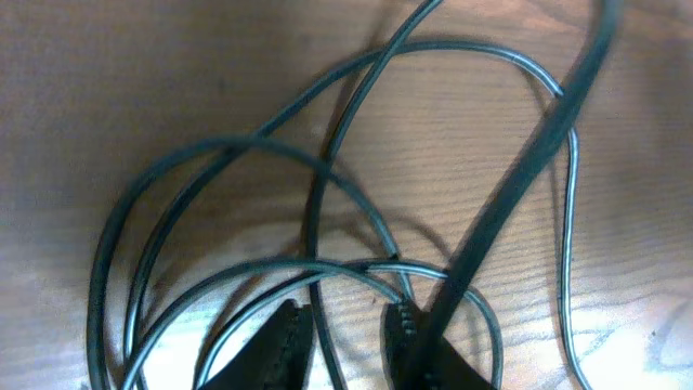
**Question:** Estimate the camera's range to pixel (496, 73).
1: 27.1 cm
2: 11.6 cm
3: 7.6 cm
4: 17.7 cm
**Answer:** 4

**Question:** what is distance of pixel (159, 21) to the camera
1: 20.0 cm
2: 11.9 cm
**Answer:** 2

**Question:** How far off is pixel (116, 249) from whoever took this picture?
1: 11.7 cm
2: 21.2 cm
3: 6.4 cm
4: 38.6 cm
**Answer:** 1

**Question:** Is pixel (538, 90) at a shallower depth than pixel (104, 173)?
1: No
2: Yes
**Answer:** 1

**Question:** Tell me which of pixel (188, 139) and pixel (534, 262) sits nearer to the lens.
1: pixel (188, 139)
2: pixel (534, 262)
**Answer:** 1

**Question:** Between pixel (534, 262) and pixel (104, 173), what's the distance?
1: 12.0 cm
2: 58.9 cm
3: 34.6 cm
4: 20.3 cm
**Answer:** 4

